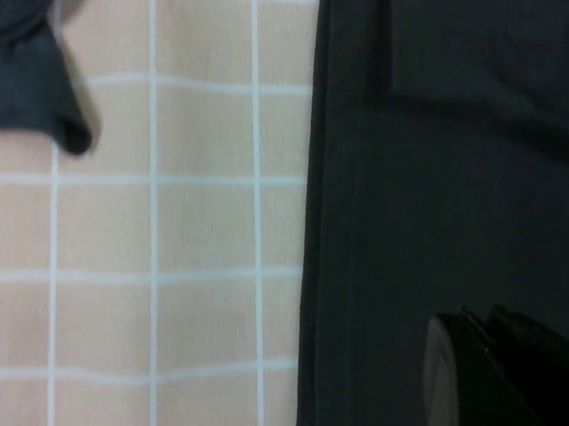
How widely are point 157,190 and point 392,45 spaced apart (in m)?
0.125

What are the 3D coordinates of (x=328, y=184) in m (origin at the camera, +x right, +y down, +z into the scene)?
(0.020, -0.013, 0.245)

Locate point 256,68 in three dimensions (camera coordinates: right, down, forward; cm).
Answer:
(-1.3, -6.8, 25.1)

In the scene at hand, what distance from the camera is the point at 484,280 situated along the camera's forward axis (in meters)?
0.248

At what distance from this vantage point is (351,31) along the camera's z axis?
0.812 ft

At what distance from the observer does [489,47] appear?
0.251 metres

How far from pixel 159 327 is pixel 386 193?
0.388 feet

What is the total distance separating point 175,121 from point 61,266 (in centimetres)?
8.2

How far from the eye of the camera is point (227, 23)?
25.0 cm

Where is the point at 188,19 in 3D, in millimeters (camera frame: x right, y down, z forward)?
(-44, -89, 246)

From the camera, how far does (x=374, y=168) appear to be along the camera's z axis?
0.803 feet

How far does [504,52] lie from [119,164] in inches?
7.19

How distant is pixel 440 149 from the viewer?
247 mm

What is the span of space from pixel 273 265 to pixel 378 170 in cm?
6.5

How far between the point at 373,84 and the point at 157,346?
153 mm

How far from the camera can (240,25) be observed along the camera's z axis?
0.250 meters

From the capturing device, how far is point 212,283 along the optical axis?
244 millimetres

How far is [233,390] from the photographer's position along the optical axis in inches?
9.60
